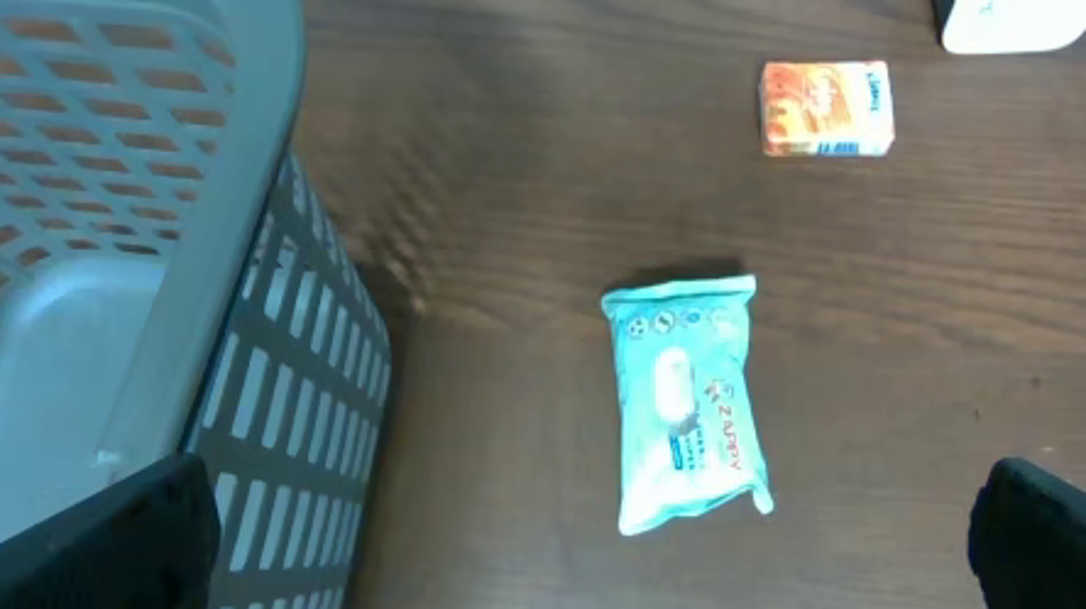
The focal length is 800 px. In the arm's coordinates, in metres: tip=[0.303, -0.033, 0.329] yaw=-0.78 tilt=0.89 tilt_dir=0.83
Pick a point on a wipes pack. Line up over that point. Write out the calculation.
Wipes pack: pixel (693, 463)
Spot straight below the gripper: (606, 570)
Error right in the picture ≈ 0.043 m
Error up in the picture ≈ 0.049 m
Picture right, in the arm's axes = (cos(yaw), sin(yaw)) = (cos(-0.78), sin(-0.78)) = (0.711, -0.703)
Picture up, in the arm's axes = (-sin(yaw), cos(yaw)) = (0.703, 0.711)
Move = error right × picture right + error up × picture up = 0.043 × (0.711, -0.703) + 0.049 × (0.703, 0.711) = (0.065, 0.005) m
Goal = tip + move = (0.303, -0.033) + (0.065, 0.005) = (0.368, -0.028) m
Length of the move = √(0.065² + 0.005²) = 0.065 m
Already lined up (within 0.02 m)? 0.065 ≥ 0.02, so no
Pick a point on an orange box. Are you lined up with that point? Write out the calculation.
Orange box: pixel (823, 96)
Spot straight below the gripper: (606, 570)
Error right in the picture ≈ 0.129 m
Error up in the picture ≈ 0.262 m
Picture right, in the arm's axes = (cos(yaw), sin(yaw)) = (cos(-0.78), sin(-0.78)) = (0.711, -0.703)
Picture up, in the arm's axes = (-sin(yaw), cos(yaw)) = (0.703, 0.711)
Move = error right × picture right + error up × picture up = 0.129 × (0.711, -0.703) + 0.262 × (0.703, 0.711) = (0.276, 0.096) m
Goal = tip + move = (0.303, -0.033) + (0.276, 0.096) = (0.579, 0.063) m
Length of the move = √(0.276² + 0.096²) = 0.292 m
Lined up (within 0.02 m)? 0.292 ≥ 0.02, so no
